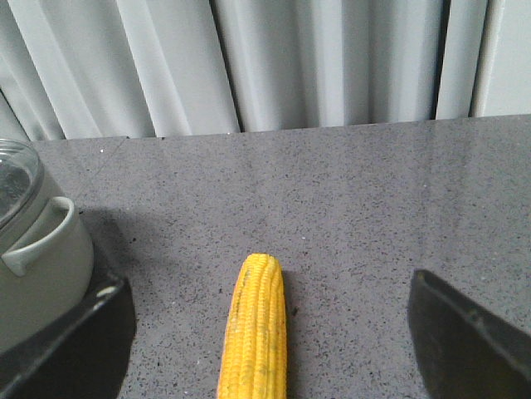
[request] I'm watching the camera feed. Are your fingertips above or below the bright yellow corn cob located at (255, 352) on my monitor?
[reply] In the image, the fingertips are above the bright yellow corn cob located at (255, 352).
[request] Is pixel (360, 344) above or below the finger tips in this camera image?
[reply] In the camera image, pixel (360, 344) is below the finger tips.
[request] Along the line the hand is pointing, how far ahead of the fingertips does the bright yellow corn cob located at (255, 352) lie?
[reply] It's 5.4 in.
